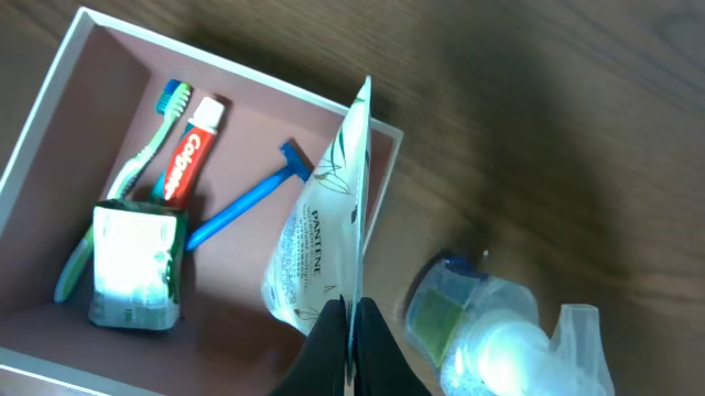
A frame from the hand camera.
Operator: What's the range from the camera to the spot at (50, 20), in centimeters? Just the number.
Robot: 27.2
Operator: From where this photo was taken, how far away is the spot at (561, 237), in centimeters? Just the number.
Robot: 32.2
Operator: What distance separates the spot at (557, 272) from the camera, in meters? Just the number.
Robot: 0.320
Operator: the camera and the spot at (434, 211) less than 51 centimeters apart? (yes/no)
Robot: yes
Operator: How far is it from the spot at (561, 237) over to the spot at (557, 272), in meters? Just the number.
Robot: 0.032
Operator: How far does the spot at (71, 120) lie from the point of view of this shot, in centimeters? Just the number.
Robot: 20.8
